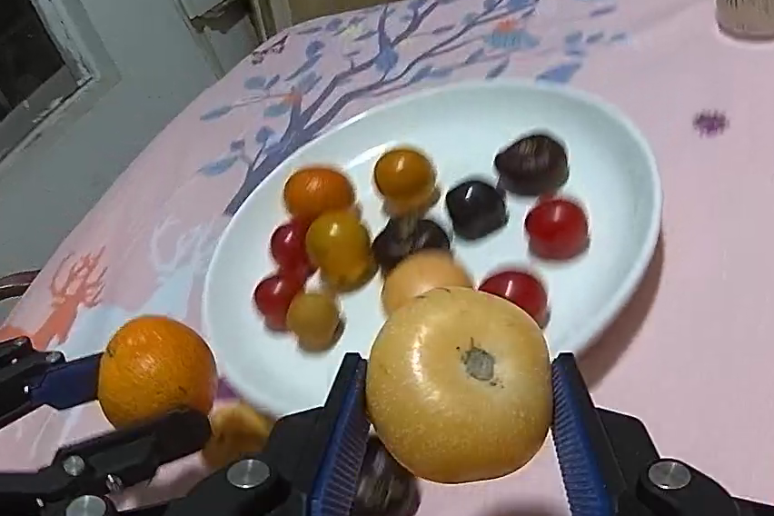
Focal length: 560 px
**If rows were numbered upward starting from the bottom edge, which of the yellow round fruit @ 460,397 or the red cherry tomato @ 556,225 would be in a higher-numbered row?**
The red cherry tomato.

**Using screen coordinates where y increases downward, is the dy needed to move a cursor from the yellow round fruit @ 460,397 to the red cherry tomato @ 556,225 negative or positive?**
Negative.

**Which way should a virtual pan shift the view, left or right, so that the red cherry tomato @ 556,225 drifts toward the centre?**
Right.

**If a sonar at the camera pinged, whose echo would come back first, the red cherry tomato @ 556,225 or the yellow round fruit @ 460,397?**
The yellow round fruit.

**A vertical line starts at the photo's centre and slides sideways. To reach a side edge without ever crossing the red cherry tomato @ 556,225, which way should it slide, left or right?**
Left.

